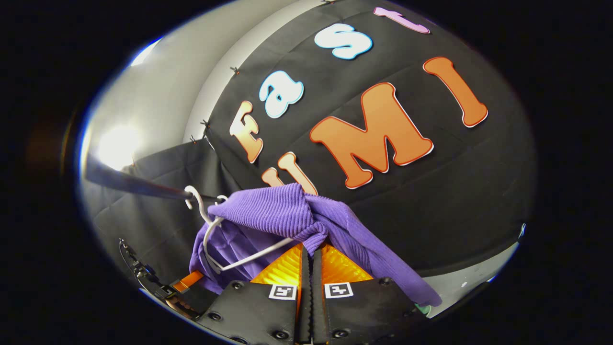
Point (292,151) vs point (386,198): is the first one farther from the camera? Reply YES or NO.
YES
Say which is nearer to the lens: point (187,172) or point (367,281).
point (367,281)
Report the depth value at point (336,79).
49.1 cm
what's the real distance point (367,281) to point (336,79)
67.0 cm
